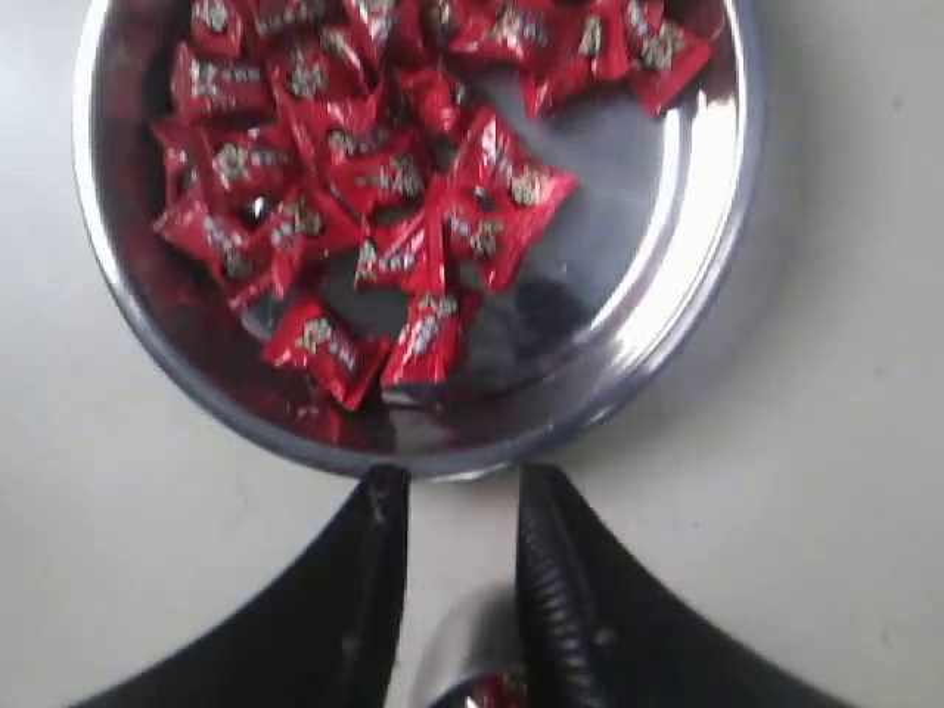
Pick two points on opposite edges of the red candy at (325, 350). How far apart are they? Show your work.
True size ≈ 4.0 cm
Edges: (279, 325), (373, 378)
Size in the image = √((373 − 279)² + (378 − 325)²) = 108 px
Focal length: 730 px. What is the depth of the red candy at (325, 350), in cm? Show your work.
Distance = focal length × true size / size in the image = 730 × 4.0 / 108 = 27.0 cm
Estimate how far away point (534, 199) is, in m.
0.25
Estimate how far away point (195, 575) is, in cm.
29.2
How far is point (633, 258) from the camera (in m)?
0.26
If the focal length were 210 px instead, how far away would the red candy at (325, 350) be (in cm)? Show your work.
Distance = focal length × true size / size in the image = 210 × 4.0 / 108 = 7.8 cm
